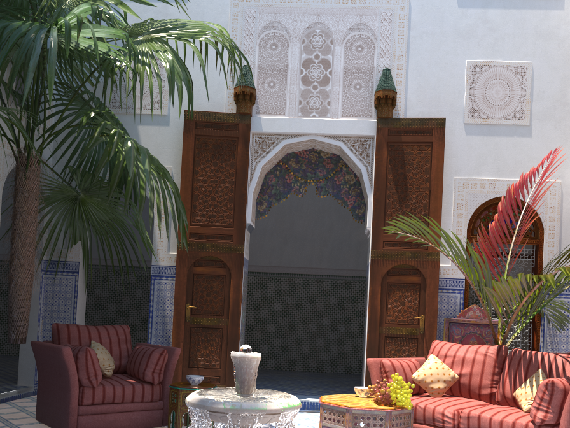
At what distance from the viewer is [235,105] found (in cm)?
512

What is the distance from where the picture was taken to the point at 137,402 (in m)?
3.46

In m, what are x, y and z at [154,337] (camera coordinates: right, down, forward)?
(-1.14, 1.07, 4.78)

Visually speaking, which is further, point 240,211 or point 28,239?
point 240,211

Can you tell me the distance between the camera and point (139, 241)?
7.81 meters

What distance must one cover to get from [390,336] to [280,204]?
352 cm

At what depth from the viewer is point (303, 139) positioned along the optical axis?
504cm

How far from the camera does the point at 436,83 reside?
504 cm

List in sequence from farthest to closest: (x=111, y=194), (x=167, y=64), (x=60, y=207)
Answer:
(x=60, y=207)
(x=111, y=194)
(x=167, y=64)

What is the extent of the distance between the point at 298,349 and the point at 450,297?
3.16m

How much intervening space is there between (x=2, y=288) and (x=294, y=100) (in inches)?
207

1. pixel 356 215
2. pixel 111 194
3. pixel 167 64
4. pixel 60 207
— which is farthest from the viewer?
pixel 356 215

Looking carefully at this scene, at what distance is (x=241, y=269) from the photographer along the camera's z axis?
4771 millimetres

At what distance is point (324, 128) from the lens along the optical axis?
5015 mm

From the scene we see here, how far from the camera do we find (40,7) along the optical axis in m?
3.21

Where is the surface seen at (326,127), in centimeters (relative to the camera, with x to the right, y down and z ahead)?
(36, -73, 502)

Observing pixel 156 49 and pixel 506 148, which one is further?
pixel 506 148

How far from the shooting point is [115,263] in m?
7.77

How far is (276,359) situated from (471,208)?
367 centimetres

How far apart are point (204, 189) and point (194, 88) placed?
0.93 meters

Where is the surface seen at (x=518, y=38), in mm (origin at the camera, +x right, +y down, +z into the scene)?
(2007, -1485, 5071)

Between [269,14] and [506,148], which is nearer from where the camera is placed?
[506,148]

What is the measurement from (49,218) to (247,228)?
168cm
